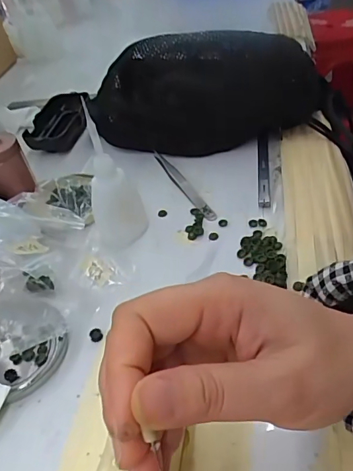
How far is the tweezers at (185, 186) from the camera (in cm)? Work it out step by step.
Opposite edges: (154, 151), (215, 220)
True span parallel to the image plane ≈ 9.3 cm
Span in pixels = √((215 − 154)² + (220 − 151)²) = 92 px
Focal length ≈ 430 px
Depth = focal length × true span / span in pixels = 430 × 9.3 / 92 = 43.5 cm
